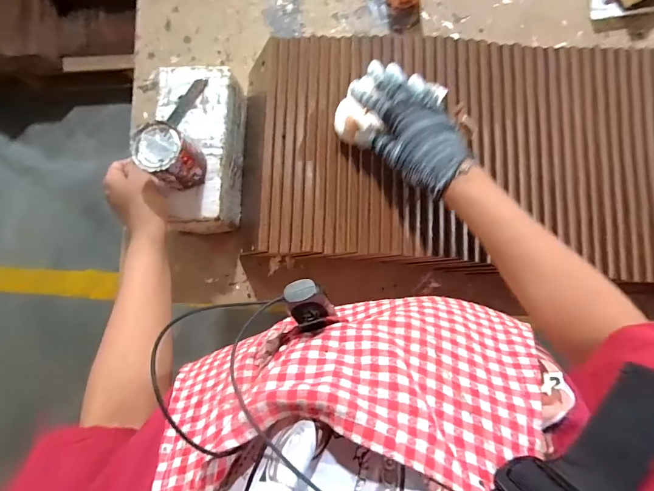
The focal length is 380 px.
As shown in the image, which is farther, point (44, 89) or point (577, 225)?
point (44, 89)

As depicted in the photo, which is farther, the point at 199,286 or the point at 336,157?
the point at 199,286

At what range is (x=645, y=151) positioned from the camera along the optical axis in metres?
0.476

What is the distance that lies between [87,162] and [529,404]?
6.762ft

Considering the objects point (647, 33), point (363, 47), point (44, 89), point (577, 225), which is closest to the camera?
point (577, 225)

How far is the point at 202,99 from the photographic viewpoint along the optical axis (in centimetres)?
52.8

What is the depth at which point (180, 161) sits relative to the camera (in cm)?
45.2

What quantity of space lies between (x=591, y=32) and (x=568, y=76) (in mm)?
187

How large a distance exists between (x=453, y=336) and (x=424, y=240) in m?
0.259

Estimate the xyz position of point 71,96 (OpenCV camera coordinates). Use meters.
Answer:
(-1.110, -0.645, 1.632)

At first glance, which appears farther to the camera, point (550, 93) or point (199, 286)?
point (199, 286)

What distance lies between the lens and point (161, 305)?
445 mm

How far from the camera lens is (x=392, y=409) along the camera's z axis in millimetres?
179

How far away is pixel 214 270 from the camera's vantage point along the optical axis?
1.956 feet

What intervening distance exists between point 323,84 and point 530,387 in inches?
17.42

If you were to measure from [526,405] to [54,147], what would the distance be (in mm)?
2061

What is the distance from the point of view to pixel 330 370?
19.8 cm

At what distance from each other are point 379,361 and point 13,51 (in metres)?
1.960

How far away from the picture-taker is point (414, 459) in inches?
6.46

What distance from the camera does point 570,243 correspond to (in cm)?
46.1

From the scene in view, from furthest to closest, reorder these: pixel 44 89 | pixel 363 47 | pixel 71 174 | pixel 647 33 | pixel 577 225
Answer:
pixel 71 174 > pixel 44 89 > pixel 647 33 > pixel 363 47 > pixel 577 225

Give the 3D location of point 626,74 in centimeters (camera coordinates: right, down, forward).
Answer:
(38.5, -22.0, 48.3)

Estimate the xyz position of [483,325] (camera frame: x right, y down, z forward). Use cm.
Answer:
(10.2, 5.2, 24.4)
